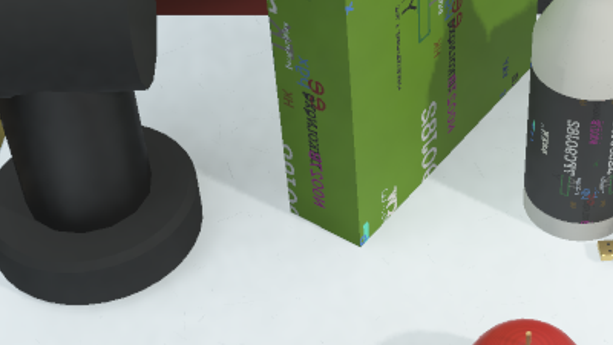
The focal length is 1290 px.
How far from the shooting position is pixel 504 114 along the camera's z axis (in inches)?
32.62

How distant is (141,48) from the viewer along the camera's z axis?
654 millimetres

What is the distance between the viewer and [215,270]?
751mm

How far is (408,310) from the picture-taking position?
71.9 centimetres

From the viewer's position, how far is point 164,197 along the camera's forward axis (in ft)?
2.450
